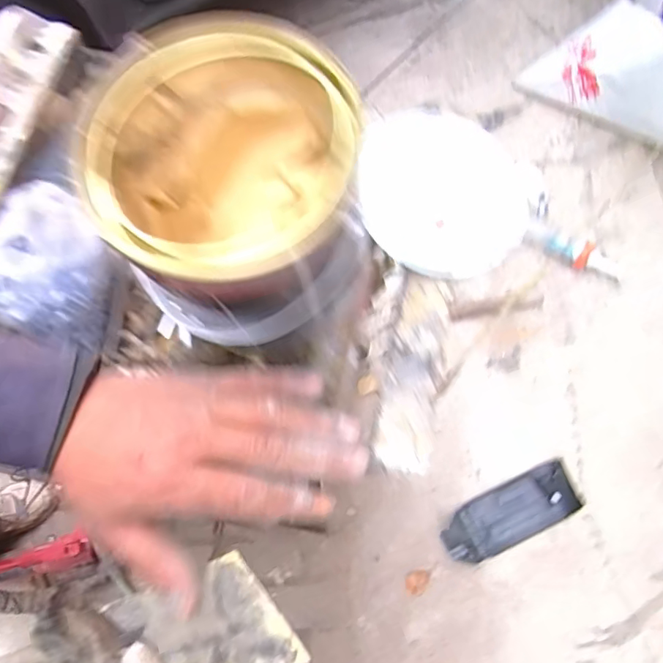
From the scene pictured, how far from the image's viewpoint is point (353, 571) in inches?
44.07

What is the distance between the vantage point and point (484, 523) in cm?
109.7

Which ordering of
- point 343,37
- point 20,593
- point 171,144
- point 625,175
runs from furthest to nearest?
point 343,37, point 625,175, point 20,593, point 171,144

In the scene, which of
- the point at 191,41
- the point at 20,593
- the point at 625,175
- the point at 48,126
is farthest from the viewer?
the point at 625,175

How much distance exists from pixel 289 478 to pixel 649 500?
1058 mm

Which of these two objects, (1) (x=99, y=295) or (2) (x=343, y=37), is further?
(2) (x=343, y=37)

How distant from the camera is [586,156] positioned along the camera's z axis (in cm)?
132.1

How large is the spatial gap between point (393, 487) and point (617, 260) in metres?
0.768

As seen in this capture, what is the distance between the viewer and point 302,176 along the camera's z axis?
0.367 m

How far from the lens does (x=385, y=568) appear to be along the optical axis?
1112mm

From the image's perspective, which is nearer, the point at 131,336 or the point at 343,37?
the point at 131,336

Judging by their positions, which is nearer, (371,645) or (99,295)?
(99,295)

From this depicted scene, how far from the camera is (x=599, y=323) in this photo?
46.25 inches

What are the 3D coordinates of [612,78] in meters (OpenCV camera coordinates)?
(0.695, -0.624, 1.233)

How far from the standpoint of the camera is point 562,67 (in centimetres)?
127.3

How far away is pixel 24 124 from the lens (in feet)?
1.406

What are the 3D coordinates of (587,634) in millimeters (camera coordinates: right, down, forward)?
(516, 609, 1006)

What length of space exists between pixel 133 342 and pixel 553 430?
1005 mm

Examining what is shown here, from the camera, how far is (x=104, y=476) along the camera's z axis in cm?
27.3

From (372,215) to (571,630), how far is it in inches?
40.83

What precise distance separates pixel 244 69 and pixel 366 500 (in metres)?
1.030

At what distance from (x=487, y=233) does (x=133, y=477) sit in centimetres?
32.4

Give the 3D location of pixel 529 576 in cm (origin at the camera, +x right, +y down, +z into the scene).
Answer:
(41.8, 51.7, 105.5)
